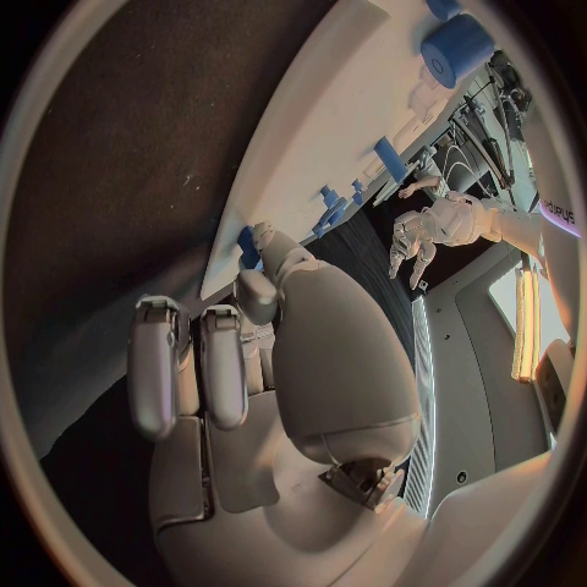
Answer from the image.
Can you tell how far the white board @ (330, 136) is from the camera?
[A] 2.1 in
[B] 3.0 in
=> [B]
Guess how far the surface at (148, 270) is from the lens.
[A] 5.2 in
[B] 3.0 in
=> [B]
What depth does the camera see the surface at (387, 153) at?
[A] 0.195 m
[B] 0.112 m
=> [B]
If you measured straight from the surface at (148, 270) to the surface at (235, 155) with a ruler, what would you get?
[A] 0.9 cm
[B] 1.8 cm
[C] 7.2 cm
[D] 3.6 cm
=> [C]
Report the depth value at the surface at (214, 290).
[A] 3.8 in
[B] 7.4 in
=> [B]
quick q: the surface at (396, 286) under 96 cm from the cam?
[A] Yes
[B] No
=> [B]
